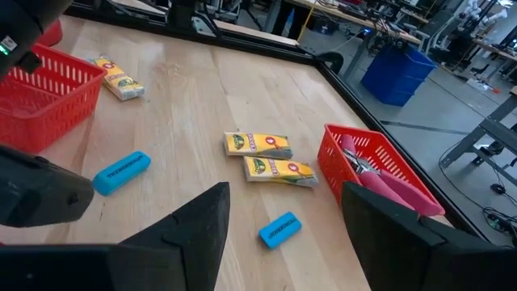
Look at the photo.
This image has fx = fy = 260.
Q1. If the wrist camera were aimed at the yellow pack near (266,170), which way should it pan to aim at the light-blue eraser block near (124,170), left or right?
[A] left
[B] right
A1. A

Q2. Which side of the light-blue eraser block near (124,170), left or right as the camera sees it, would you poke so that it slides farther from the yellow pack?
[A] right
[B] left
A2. A

